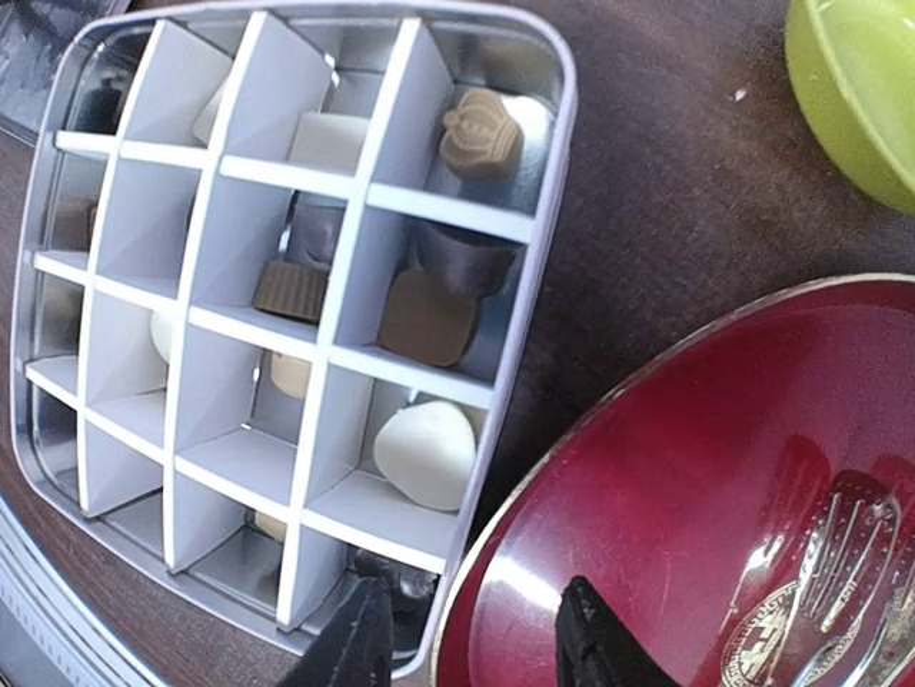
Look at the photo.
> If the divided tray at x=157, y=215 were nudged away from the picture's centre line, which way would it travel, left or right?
left
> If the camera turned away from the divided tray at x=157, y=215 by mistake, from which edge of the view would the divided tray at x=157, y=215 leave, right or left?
left
